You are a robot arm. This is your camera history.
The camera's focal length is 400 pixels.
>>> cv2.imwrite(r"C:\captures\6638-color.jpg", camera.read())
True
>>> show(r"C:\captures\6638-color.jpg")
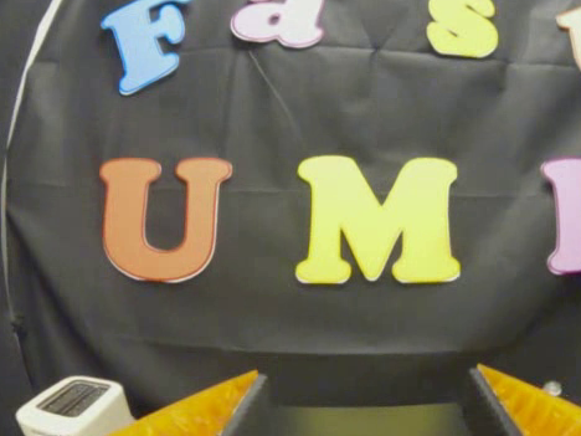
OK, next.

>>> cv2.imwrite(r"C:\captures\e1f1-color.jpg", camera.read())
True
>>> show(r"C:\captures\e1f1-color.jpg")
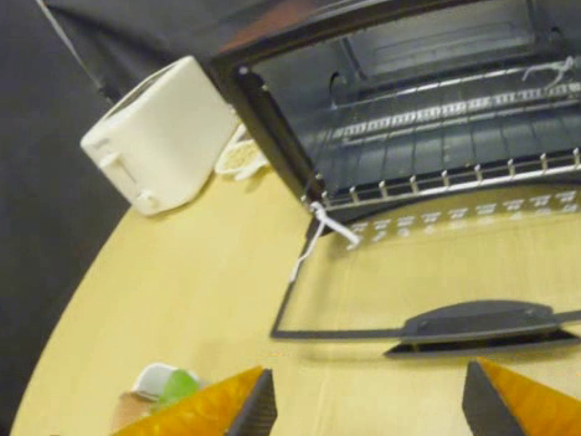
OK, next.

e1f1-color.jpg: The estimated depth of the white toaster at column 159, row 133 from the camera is 0.473 m.
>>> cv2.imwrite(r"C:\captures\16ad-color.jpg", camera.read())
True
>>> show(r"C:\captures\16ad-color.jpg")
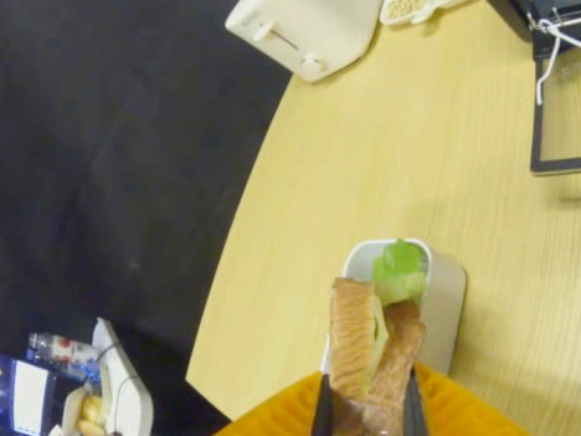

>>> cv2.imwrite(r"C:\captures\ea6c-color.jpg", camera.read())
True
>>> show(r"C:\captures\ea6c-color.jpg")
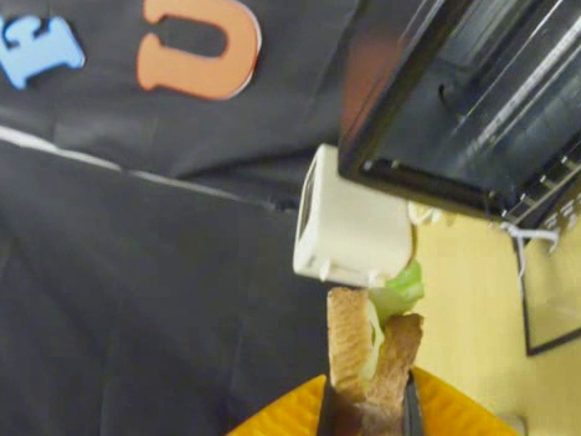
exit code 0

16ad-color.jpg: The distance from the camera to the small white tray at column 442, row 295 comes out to 0.228 m.
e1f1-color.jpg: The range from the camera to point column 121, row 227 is 0.620 m.
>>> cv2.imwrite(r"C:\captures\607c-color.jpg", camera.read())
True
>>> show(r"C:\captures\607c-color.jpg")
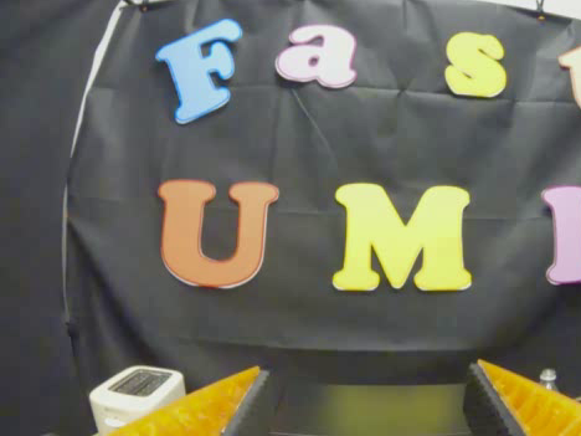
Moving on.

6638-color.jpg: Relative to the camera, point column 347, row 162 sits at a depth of 0.869 m.
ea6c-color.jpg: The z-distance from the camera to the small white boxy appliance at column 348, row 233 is 0.518 m.
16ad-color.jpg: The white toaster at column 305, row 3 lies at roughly 0.377 m from the camera.
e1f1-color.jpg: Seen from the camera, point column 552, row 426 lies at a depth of 0.077 m.
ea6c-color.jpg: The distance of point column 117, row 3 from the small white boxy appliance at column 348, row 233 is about 0.770 m.
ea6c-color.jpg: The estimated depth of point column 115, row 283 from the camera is 0.900 m.
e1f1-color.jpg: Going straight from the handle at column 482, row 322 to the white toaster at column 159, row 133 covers 0.430 m.
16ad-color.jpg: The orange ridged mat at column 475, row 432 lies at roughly 0.084 m from the camera.
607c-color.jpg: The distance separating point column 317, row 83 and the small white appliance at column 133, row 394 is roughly 1.012 m.
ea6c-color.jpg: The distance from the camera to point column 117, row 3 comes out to 0.709 m.
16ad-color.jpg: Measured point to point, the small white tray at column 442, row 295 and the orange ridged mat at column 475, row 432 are 0.151 m apart.
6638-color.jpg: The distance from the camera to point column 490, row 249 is 0.792 m.
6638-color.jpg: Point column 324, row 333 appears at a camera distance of 0.794 m.
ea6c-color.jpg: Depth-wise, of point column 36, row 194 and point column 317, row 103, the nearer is point column 317, row 103.
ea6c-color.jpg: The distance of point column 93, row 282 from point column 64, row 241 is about 0.157 m.
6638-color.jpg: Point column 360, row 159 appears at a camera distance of 0.869 m.
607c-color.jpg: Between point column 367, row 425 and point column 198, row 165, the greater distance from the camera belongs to point column 198, row 165.
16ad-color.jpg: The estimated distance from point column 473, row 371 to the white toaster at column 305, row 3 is 0.427 m.
